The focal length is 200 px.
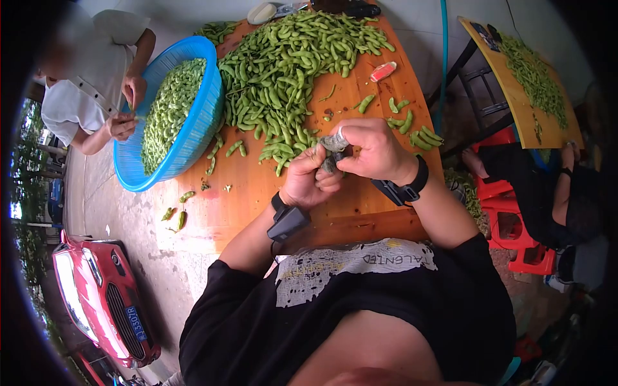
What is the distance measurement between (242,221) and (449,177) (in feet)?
3.230

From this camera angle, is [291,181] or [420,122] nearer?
[291,181]

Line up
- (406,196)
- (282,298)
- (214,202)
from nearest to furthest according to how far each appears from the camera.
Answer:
(282,298), (406,196), (214,202)

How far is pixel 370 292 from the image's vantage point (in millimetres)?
204

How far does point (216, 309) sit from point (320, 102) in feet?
1.426

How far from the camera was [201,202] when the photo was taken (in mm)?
435

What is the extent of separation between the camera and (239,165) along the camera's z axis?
1.397 ft

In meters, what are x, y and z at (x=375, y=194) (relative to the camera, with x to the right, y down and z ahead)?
(0.119, 0.007, 0.376)

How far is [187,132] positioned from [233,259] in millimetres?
244

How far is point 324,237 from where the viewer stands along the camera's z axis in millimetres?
379

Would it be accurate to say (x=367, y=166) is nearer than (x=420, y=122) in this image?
Yes

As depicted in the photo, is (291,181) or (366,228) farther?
(366,228)

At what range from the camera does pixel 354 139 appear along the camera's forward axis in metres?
0.228

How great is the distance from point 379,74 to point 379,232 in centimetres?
35.5

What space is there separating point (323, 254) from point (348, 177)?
0.165 meters

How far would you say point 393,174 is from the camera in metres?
0.249

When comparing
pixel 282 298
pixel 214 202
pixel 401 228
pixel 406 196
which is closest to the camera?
pixel 282 298

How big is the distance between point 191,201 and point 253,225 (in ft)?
0.771

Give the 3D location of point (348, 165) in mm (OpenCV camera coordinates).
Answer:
(45, -34, 259)

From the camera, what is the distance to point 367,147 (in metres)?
0.233

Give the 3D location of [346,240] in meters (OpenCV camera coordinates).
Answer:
(0.063, 0.096, 0.374)

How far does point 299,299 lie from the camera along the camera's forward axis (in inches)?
8.76

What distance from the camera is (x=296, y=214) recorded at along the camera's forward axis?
28.7 centimetres
